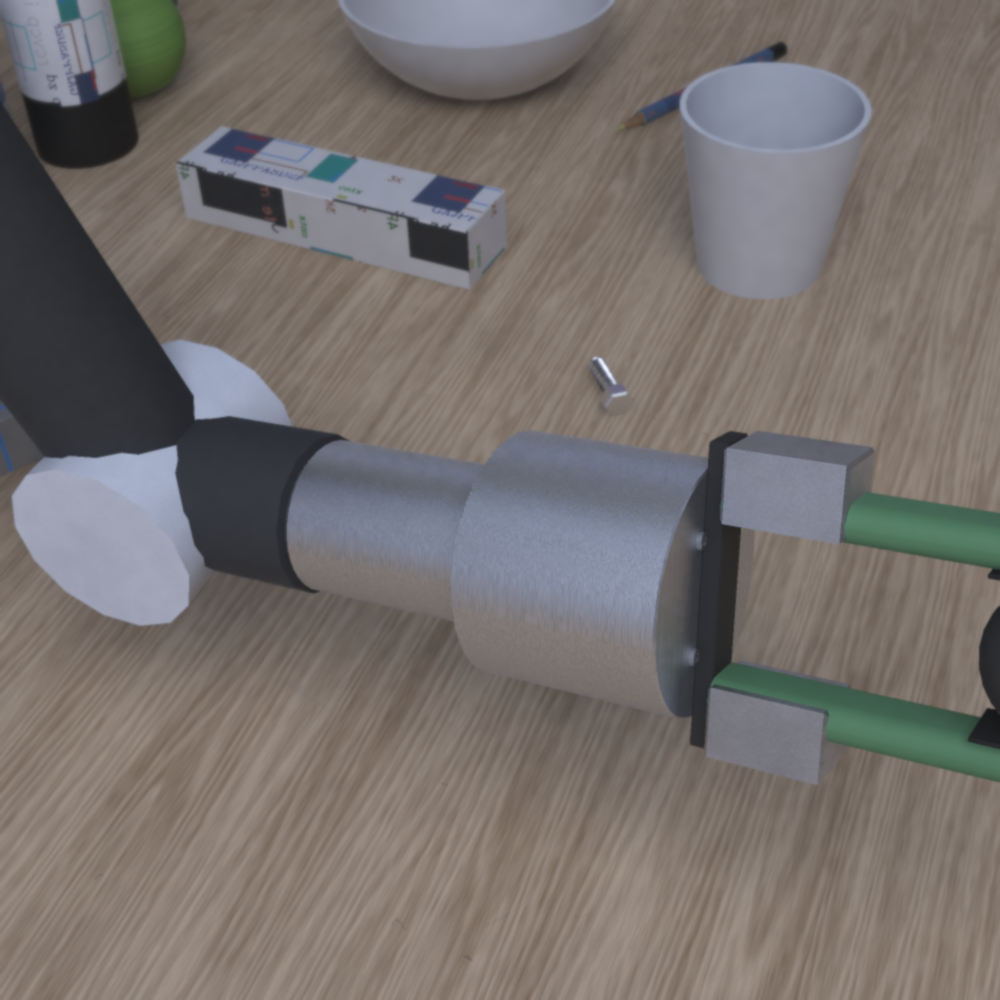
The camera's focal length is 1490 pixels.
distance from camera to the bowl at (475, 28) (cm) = 97
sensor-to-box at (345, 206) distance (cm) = 76
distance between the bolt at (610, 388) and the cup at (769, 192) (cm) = 12
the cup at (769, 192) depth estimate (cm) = 70
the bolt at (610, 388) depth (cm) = 68
